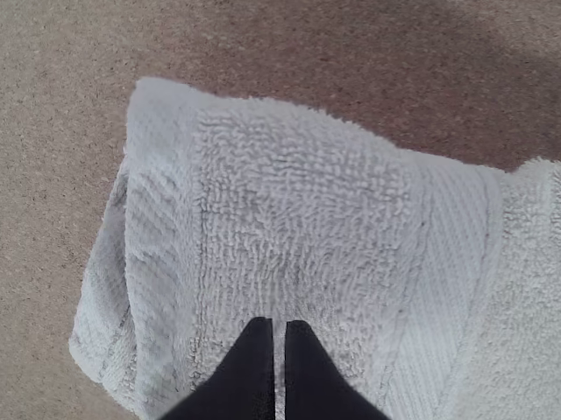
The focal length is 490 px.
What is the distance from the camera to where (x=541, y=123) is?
150mm

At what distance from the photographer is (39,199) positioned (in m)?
0.14

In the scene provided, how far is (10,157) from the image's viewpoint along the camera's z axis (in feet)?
0.47

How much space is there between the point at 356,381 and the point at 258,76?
0.312ft

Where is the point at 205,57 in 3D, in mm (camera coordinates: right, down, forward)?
(-26, -52, 144)

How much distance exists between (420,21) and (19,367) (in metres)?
0.19

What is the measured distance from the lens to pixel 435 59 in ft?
0.48

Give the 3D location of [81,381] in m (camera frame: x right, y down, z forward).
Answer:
(-0.075, 0.059, 0.152)

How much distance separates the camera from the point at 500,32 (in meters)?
0.15

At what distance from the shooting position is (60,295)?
148 millimetres

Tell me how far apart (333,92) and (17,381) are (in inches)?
6.30

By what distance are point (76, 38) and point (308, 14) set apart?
3.14 inches

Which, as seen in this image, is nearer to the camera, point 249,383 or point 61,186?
point 249,383

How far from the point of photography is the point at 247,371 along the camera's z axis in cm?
6.7

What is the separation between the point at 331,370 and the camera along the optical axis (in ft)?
0.22

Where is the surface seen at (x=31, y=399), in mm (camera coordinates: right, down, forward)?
(-101, 71, 153)

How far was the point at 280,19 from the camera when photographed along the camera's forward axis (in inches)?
5.70

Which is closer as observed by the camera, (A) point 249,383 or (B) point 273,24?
(A) point 249,383

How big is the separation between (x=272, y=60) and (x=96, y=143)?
62 mm

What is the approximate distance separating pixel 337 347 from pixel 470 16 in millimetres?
121

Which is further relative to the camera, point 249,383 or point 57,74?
point 57,74
